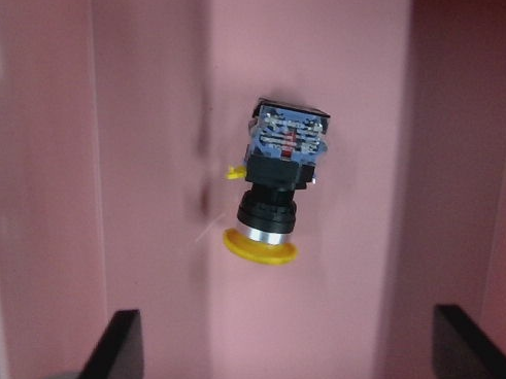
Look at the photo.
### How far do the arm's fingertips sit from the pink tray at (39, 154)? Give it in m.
0.110m

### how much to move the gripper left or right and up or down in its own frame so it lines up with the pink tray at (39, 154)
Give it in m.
left 0.093m and up 0.050m

